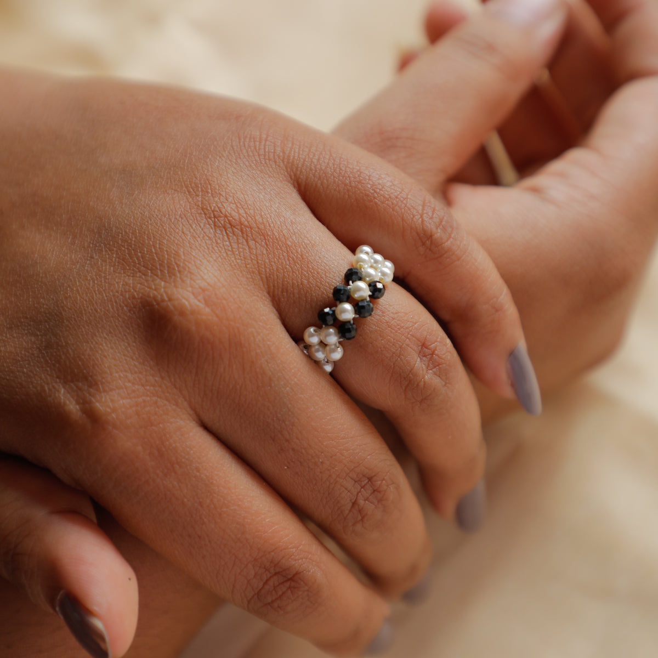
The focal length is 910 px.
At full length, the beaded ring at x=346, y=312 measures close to 19 mm.
